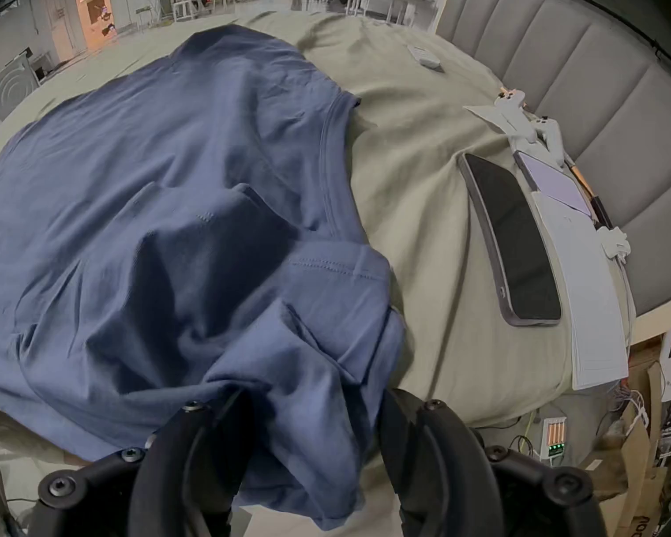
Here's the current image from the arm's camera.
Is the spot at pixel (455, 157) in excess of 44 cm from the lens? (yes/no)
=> No.
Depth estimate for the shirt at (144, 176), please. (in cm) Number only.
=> 14.6
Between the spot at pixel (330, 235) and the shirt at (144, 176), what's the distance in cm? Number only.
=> 15.2
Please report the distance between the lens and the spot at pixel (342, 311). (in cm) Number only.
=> 12.5
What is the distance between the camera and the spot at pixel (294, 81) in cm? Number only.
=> 23.4
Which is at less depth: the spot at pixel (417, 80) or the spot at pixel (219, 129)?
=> spot at pixel (219, 129)
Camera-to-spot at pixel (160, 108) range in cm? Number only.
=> 19.1
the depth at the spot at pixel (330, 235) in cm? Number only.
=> 14.3
